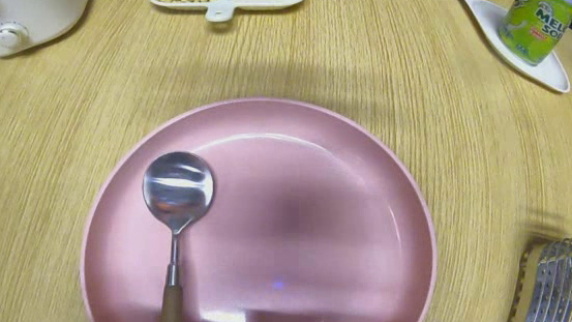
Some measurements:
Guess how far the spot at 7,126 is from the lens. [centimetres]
23.1 centimetres

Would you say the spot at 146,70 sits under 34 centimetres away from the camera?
yes

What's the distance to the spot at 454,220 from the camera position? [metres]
0.215 metres

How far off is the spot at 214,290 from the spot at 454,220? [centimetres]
17.1 centimetres

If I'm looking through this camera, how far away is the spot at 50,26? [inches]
9.7 inches

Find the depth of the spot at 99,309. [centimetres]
15.1 centimetres

